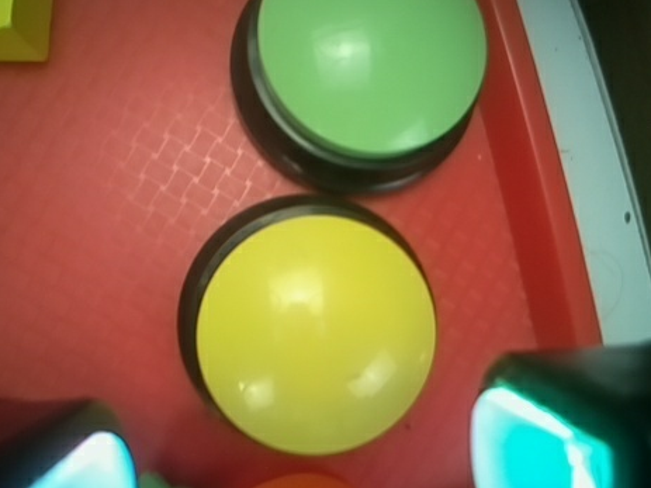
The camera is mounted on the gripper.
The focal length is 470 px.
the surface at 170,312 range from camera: 163 mm
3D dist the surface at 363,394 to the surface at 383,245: 44 mm
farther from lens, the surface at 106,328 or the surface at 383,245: The surface at 106,328
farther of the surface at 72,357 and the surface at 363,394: The surface at 72,357
